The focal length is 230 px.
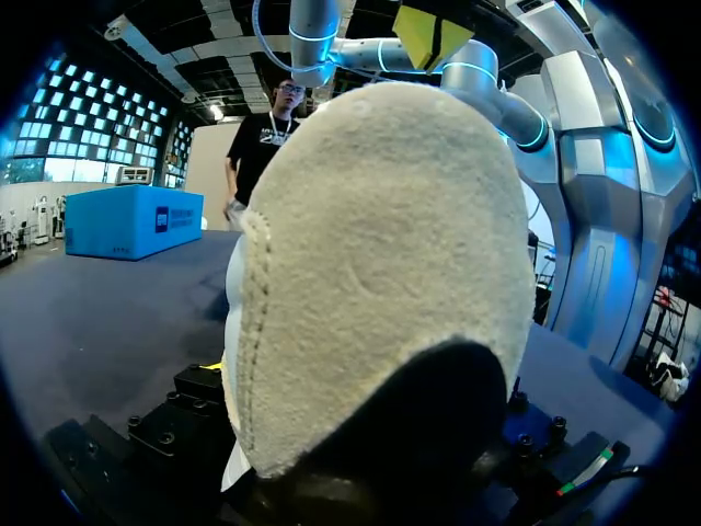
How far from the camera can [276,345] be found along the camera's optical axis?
49 mm

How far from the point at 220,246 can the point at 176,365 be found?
500mm

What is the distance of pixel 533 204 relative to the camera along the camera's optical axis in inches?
86.47

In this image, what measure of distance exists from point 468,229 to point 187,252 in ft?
1.733

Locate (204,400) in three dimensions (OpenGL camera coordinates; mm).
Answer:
(-55, -50, -65)

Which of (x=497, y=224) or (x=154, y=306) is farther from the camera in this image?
(x=154, y=306)

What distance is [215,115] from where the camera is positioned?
13.352 ft

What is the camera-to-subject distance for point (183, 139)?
4.029m

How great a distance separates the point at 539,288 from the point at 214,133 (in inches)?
155.15

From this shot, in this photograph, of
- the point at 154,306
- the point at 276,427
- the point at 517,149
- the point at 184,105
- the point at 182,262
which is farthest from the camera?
the point at 184,105

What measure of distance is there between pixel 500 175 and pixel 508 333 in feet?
0.154

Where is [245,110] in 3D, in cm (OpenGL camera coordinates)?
(-246.3, 379.5, -420.0)

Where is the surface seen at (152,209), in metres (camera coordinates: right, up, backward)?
(-0.396, 0.118, -0.332)

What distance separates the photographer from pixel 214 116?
4.072 meters

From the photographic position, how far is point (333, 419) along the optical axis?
0.143ft

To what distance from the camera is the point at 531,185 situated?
1.453 feet

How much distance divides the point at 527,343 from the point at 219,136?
2.985m

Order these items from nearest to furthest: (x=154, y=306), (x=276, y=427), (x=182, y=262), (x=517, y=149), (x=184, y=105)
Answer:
(x=276, y=427) → (x=154, y=306) → (x=182, y=262) → (x=517, y=149) → (x=184, y=105)

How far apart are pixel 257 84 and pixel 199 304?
560.1 cm

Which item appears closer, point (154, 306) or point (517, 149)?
point (154, 306)

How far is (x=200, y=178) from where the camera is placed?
7.030ft

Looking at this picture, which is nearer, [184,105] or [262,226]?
[262,226]

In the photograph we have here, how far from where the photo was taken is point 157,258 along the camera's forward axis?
13.08 inches
